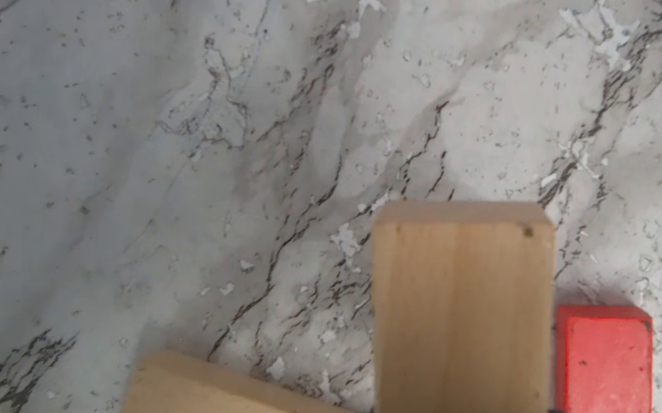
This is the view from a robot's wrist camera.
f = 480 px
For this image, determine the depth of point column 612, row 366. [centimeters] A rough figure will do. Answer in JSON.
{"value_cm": 14}
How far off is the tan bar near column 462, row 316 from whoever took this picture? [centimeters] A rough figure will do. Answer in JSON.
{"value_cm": 8}
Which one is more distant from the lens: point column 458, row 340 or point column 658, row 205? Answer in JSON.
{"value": "point column 658, row 205"}
